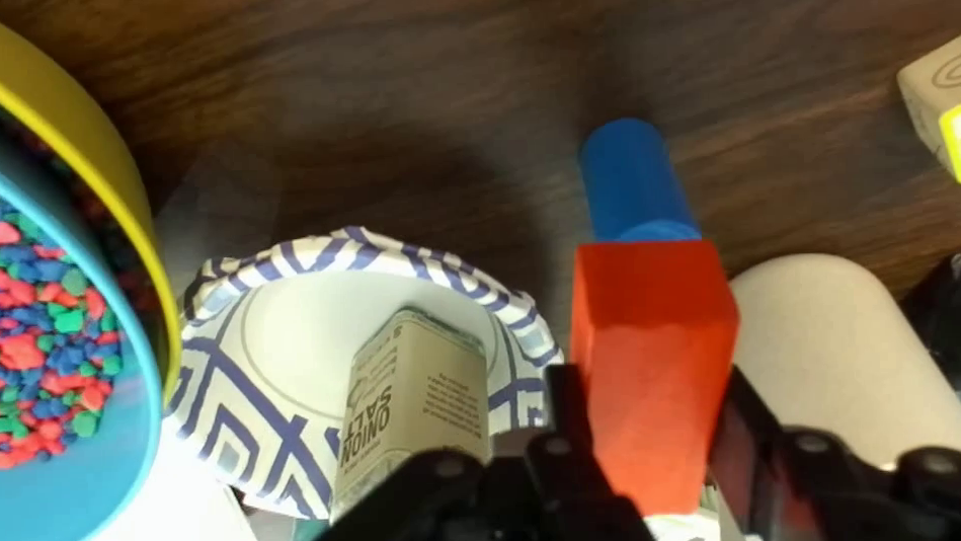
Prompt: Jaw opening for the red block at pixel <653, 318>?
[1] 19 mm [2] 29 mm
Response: [2] 29 mm

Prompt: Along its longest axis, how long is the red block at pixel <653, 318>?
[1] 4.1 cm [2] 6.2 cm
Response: [2] 6.2 cm

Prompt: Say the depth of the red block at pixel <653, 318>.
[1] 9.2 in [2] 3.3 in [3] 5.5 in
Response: [3] 5.5 in

